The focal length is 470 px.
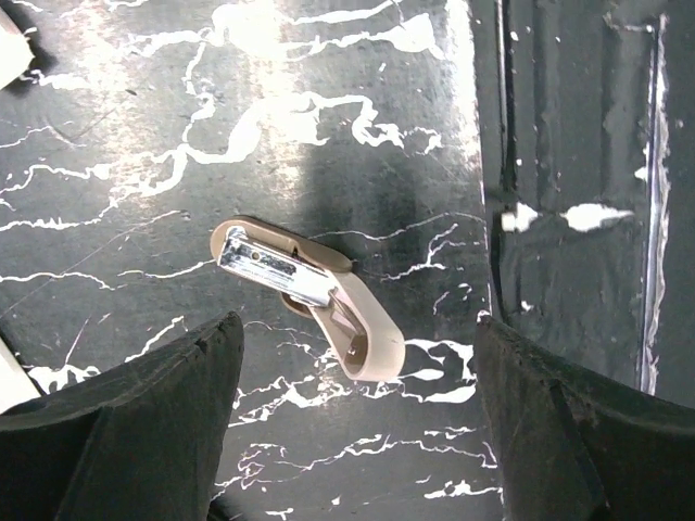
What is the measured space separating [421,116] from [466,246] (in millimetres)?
65

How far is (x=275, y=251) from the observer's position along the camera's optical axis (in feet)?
0.704

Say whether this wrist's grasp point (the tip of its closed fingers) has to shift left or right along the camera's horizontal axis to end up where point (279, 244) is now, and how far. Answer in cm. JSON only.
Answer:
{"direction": "left", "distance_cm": 3.4}

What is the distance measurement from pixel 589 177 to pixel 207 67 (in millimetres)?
180

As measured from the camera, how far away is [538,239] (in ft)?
0.738

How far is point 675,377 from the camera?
23.8cm

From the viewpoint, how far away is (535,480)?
0.308 ft

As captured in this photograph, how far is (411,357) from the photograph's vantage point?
24.4 centimetres

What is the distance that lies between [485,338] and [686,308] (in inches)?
6.38

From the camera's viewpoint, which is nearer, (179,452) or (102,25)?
(179,452)

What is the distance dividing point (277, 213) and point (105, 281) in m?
0.096

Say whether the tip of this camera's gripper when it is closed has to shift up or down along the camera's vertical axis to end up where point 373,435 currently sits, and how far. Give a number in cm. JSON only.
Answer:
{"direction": "down", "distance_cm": 7.8}

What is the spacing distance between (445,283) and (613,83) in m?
0.117

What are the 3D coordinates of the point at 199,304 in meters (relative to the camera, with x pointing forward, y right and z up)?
(0.242, -0.075, -0.022)

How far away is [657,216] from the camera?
21.6 cm

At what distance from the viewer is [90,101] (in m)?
0.215

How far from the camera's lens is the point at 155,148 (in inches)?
8.63

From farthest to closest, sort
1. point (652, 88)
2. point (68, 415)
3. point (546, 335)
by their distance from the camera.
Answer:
1. point (546, 335)
2. point (652, 88)
3. point (68, 415)

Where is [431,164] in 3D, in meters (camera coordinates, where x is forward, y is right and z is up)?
(0.215, 0.039, 0.044)

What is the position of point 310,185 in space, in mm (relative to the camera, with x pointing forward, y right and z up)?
(221, -17, 35)

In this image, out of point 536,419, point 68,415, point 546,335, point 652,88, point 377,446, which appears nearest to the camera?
point 68,415

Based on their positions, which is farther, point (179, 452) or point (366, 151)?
point (366, 151)

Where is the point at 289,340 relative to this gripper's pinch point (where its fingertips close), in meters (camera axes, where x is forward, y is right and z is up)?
(0.096, -0.033, -0.022)

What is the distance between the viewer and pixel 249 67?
0.679 ft

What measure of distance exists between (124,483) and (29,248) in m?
0.205

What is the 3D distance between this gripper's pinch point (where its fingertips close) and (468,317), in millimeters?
105

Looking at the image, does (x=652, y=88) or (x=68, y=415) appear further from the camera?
(x=652, y=88)
